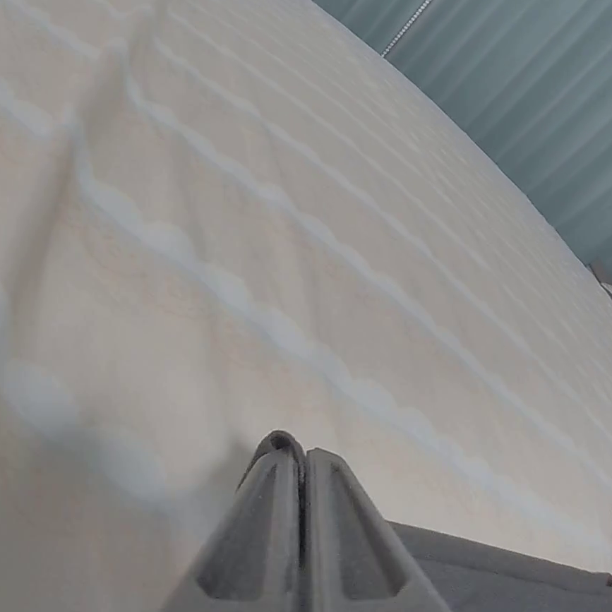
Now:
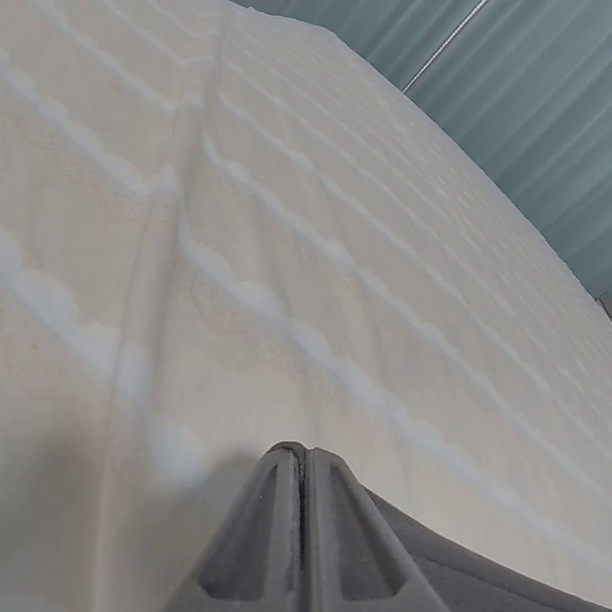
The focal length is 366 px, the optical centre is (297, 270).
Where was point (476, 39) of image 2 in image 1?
[456, 0]
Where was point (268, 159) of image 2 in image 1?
[204, 104]
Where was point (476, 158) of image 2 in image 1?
[459, 121]
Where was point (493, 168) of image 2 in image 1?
[477, 131]
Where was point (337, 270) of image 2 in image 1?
[271, 214]
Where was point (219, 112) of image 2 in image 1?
[152, 59]
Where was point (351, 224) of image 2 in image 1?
[296, 169]
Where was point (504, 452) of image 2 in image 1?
[472, 416]
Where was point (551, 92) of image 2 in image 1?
[535, 53]
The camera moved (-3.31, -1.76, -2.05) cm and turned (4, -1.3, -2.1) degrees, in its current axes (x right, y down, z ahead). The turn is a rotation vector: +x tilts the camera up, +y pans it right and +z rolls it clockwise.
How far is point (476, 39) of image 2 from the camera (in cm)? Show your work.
In image 1: (456, 0)
Lens distortion: too large to triangulate
Depth by eye ≈ 109.3 cm
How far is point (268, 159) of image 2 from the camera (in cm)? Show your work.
In image 1: (204, 104)
Lens distortion: too large to triangulate
Depth by eye ≈ 26.0 cm
